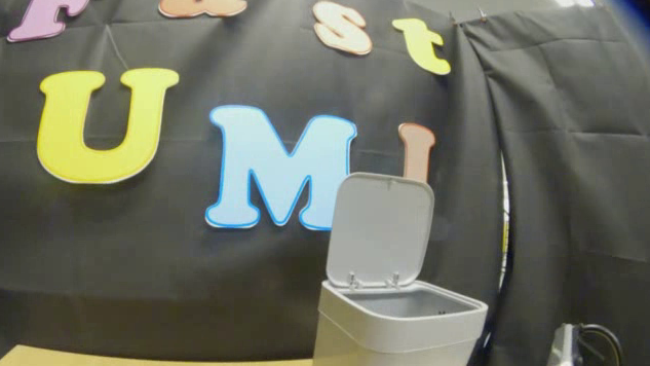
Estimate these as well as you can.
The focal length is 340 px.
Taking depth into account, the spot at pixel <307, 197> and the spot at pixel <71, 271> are 0.612 metres apart.
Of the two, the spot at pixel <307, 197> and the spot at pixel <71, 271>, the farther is the spot at pixel <307, 197>.
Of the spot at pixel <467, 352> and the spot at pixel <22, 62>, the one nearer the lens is the spot at pixel <467, 352>.
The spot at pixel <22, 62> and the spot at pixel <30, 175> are 0.389 metres apart.
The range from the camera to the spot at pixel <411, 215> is 0.634 metres.
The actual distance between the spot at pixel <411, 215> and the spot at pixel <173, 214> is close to 0.513 metres.
